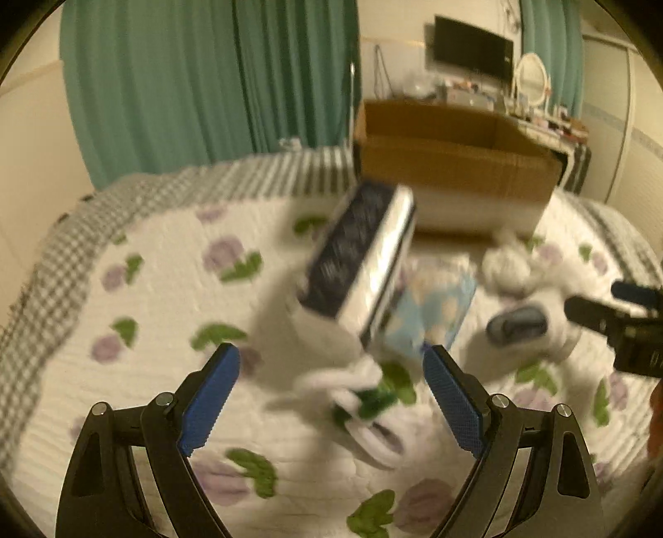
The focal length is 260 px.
- pixel x=219, y=286 depth estimate: 23.8 centimeters
- distance from pixel x=241, y=404 to pixel x=373, y=144: 22.5 centimeters
- pixel x=373, y=144 depth from viewpoint: 18.6 centimeters
- pixel x=217, y=225 camera distance: 28.1 centimeters
- pixel x=508, y=229/pixel x=241, y=404 closer to camera: pixel x=241, y=404
- 3D dist pixel x=212, y=210 to pixel x=217, y=225: 3.1 centimeters
